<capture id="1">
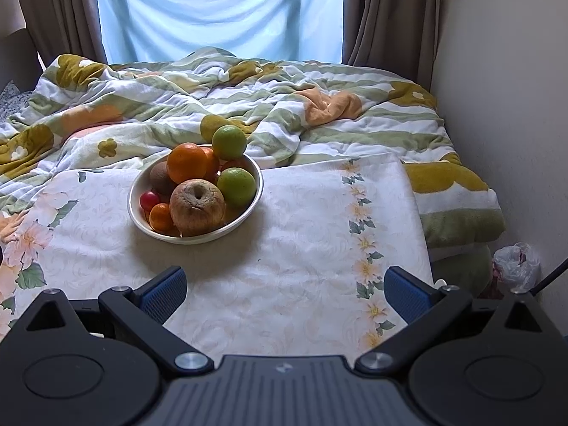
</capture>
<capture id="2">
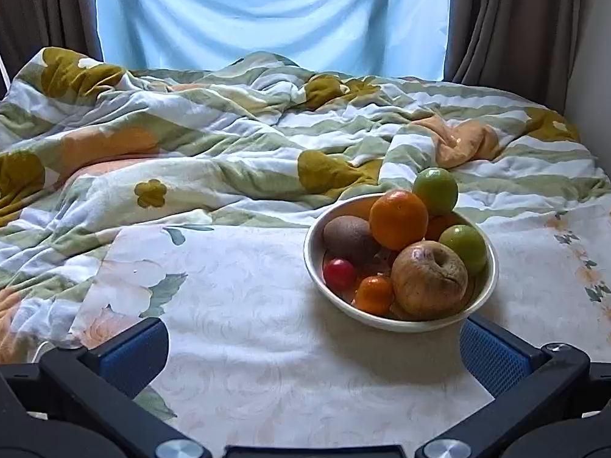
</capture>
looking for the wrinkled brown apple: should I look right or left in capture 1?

left

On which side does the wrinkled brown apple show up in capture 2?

right

